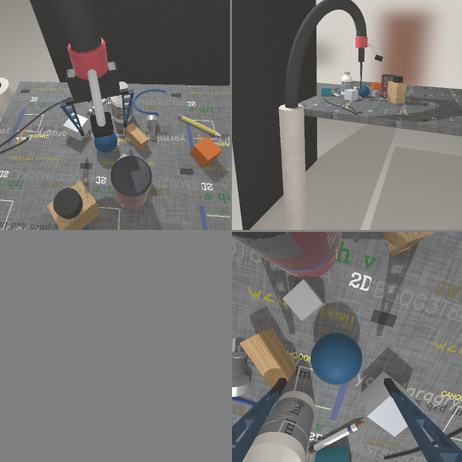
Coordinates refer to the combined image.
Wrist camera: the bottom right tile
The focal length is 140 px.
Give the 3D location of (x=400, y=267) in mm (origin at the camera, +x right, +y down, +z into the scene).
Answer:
(58, -87, 162)

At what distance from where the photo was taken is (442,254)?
16.2 cm

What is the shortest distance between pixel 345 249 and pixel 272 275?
0.085 m

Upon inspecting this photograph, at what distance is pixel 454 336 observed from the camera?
0.189m

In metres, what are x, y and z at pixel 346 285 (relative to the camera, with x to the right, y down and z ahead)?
(-0.002, -0.070, 0.164)

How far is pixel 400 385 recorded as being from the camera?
204 mm

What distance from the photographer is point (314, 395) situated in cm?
20.3

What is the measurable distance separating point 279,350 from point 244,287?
0.271 ft

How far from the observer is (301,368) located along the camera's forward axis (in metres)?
0.189

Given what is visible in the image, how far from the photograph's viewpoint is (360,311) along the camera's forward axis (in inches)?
6.82

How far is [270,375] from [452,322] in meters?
0.225

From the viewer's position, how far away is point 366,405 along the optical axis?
0.580 feet

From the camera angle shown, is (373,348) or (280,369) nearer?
(280,369)

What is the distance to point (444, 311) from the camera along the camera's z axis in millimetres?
179

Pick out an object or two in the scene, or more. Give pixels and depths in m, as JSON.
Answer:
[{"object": "ball", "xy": [336, 358], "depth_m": 0.130}, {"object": "pencil", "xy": [335, 437], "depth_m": 0.215}, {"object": "bottle", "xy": [284, 431], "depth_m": 0.136}, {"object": "bolt", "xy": [235, 377], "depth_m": 0.165}, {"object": "block", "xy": [269, 356], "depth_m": 0.148}, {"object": "cube", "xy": [384, 405], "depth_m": 0.159}]

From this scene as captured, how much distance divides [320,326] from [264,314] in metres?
0.068
